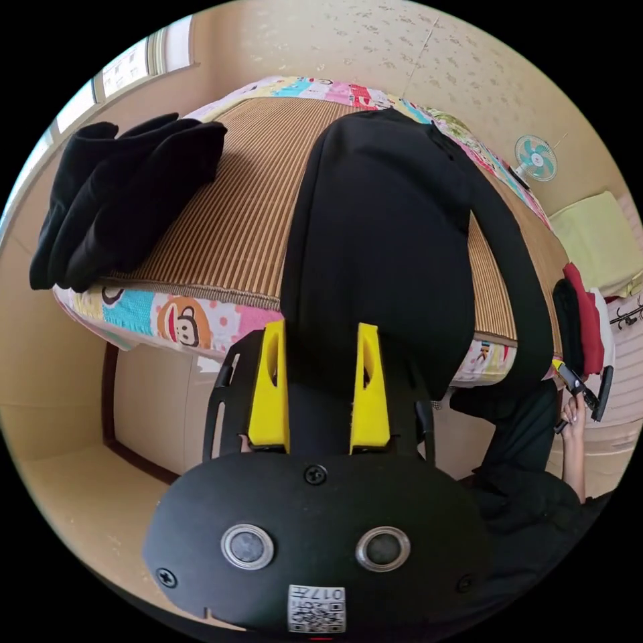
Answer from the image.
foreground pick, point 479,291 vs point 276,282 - point 276,282
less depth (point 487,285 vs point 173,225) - point 173,225
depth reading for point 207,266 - 7.6 inches
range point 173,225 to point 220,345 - 7.8 inches
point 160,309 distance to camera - 7.0 inches
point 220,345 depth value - 7.6 inches
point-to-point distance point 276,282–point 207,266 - 3.5 inches
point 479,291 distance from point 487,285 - 1.4 inches
